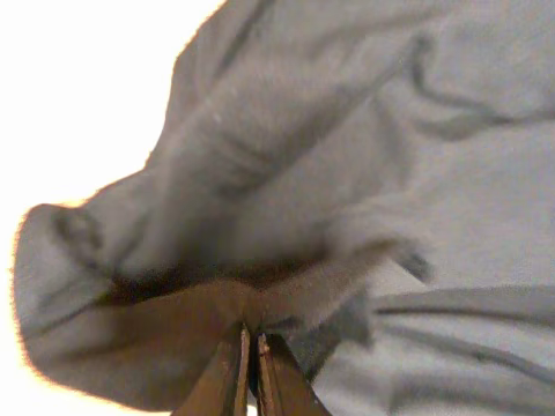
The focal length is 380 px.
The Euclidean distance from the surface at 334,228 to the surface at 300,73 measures 11 centimetres.
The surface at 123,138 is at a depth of 25 centimetres.
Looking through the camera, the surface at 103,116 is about 25 centimetres away.
